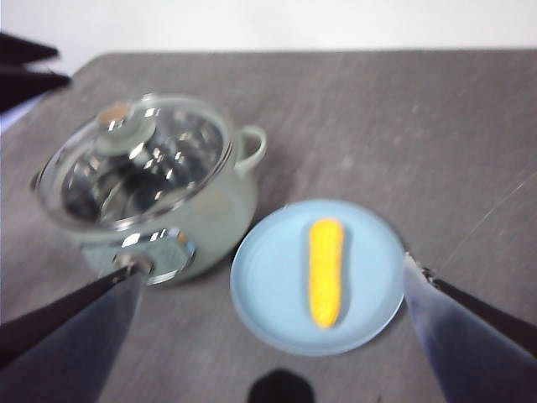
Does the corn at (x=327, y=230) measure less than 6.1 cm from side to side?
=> yes
